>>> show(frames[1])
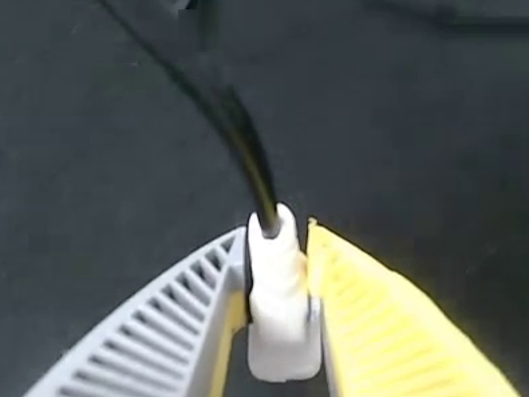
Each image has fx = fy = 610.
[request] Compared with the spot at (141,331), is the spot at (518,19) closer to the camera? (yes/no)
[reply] no
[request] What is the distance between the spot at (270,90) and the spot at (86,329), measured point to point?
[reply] 96mm
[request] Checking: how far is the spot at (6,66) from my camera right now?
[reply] 215mm
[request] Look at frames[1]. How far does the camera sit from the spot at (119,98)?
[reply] 209mm
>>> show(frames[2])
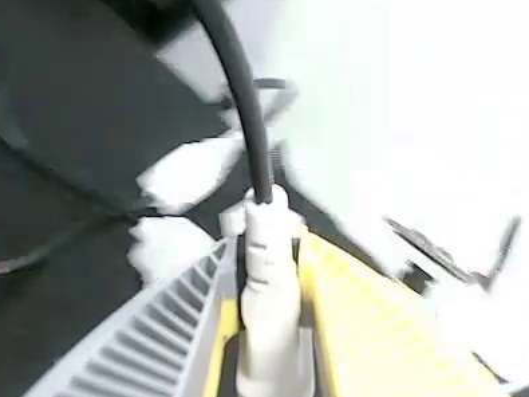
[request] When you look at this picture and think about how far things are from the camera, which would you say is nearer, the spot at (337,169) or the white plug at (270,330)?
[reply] the white plug at (270,330)
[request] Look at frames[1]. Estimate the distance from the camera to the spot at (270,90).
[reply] 211mm
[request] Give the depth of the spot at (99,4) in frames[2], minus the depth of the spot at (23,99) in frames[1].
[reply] 221mm
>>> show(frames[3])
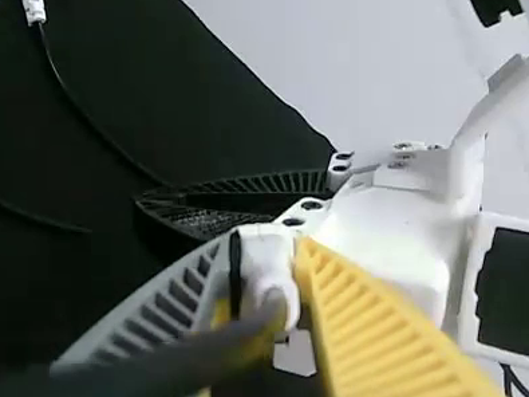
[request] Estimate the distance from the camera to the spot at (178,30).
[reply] 538mm
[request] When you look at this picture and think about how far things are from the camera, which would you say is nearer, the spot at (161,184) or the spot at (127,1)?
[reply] the spot at (161,184)
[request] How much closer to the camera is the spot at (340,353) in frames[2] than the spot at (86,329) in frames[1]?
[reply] 82mm
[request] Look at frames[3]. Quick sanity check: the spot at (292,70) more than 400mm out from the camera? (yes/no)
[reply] yes
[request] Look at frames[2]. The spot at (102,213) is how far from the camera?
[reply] 319mm
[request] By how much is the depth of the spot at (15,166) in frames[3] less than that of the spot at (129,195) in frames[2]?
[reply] 50mm
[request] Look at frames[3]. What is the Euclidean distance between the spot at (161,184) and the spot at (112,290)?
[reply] 101mm
